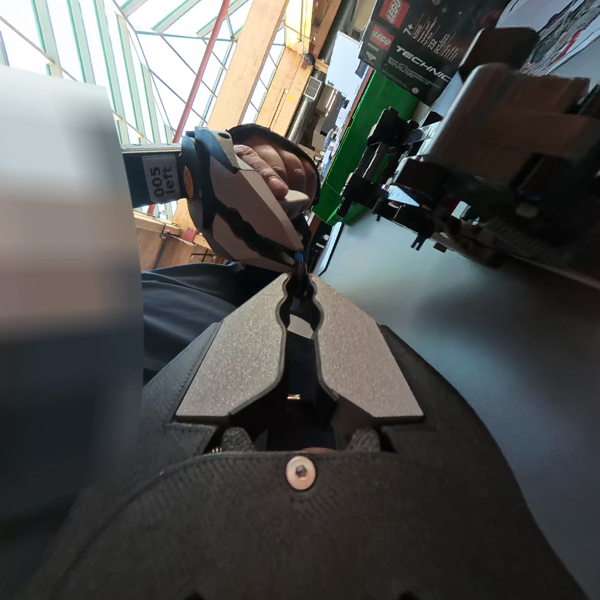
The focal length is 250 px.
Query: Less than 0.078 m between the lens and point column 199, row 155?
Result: No.
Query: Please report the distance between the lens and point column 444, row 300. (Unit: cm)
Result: 17.6 cm.
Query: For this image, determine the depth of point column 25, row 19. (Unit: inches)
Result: 130.5 in.
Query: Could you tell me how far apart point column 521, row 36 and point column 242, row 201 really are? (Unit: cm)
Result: 13.2 cm.
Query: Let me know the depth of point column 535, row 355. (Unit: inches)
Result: 4.2 in.
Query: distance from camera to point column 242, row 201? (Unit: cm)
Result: 15.8 cm.
